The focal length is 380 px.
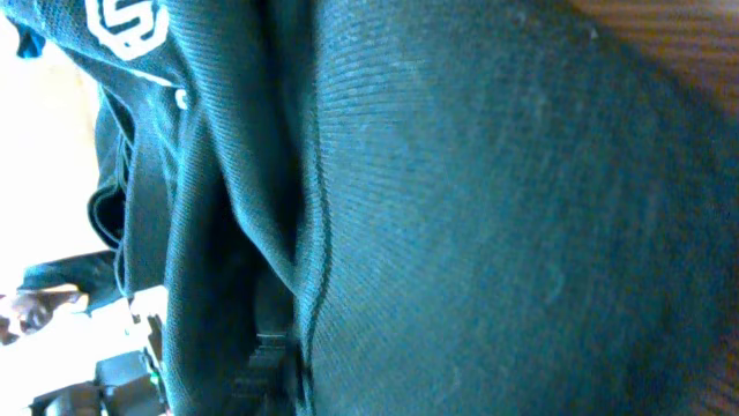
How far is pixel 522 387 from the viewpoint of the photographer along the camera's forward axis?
0.066 metres

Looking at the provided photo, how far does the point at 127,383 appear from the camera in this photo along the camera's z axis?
19.77 inches

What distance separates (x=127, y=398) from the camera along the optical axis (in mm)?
480

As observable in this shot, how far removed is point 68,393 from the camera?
0.462 metres

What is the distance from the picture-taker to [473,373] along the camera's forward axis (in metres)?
0.070

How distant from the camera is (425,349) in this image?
0.078 meters

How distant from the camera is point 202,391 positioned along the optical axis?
0.356ft
